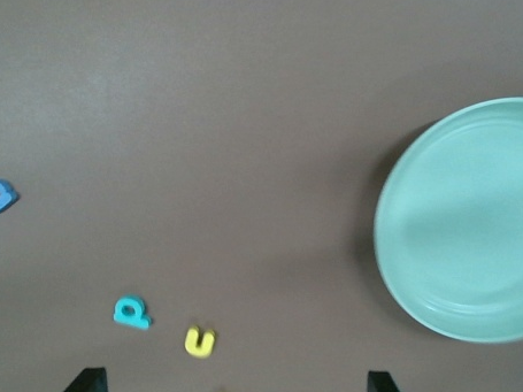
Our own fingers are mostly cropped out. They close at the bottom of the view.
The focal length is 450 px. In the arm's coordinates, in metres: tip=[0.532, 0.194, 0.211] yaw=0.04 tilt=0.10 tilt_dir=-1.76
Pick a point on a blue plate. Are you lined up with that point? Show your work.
Blue plate: at (504, 214)
Going straight down, the gripper lands at: (260, 235)
Gap right in the image ≈ 0.201 m
Gap up in the image ≈ 0.017 m
Image right, in the arm's axes = (cos(yaw), sin(yaw)) = (cos(0.04), sin(0.04)) = (0.999, 0.040)
Image up, in the arm's axes = (-sin(yaw), cos(yaw)) = (-0.040, 0.999)
Move = gap right * image right + gap up * image up = 0.201 * (0.999, 0.040) + 0.017 * (-0.040, 0.999) = (0.200, 0.025) m
Target = tip + move = (0.532, 0.194) + (0.200, 0.025) = (0.732, 0.219) m
Distance to move = sqrt(0.200^2 + 0.025^2) = 0.202 m
Lined up (within 0.02 m)? 0.202 >= 0.02, so no
